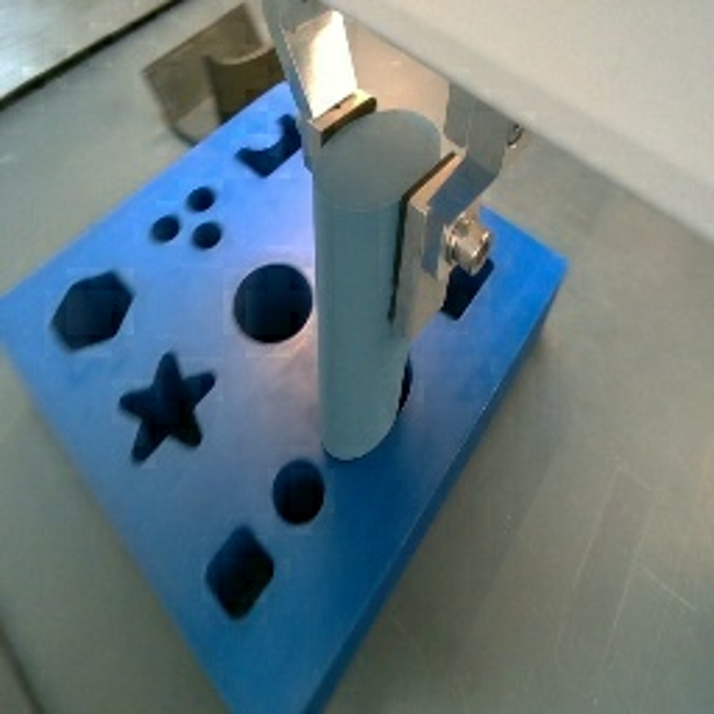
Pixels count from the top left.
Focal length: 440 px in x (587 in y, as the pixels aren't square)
lens-to-spot at pixel (481,614) distance	8 inches
farthest of the spot at pixel (37,389) and the spot at pixel (483,266)	the spot at pixel (483,266)
farther from viewpoint the spot at pixel (207,68) vs the spot at pixel (216,299)	the spot at pixel (207,68)
real distance the spot at pixel (216,299) to the spot at pixel (483,266)	6 inches
viewer distance to the spot at pixel (65,249)	10 inches
sensor-to-spot at pixel (617,391) distance	10 inches
measured distance the spot at pixel (207,68) to the spot at pixel (617,391)	12 inches
